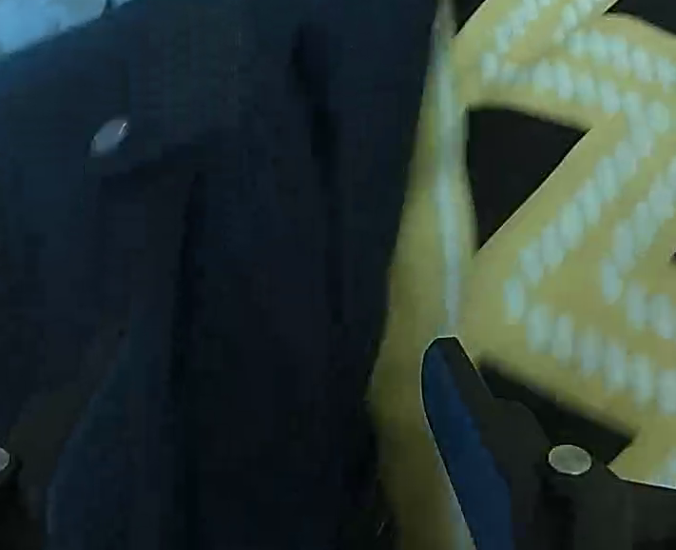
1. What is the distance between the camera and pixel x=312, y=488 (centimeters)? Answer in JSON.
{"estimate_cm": 12.2}
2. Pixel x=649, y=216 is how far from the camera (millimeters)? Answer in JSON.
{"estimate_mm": 116}
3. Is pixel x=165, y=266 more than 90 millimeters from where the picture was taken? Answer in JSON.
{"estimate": true}
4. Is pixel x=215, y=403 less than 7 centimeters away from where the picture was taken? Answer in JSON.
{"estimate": false}
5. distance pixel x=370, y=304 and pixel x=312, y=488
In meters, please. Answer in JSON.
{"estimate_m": 0.044}
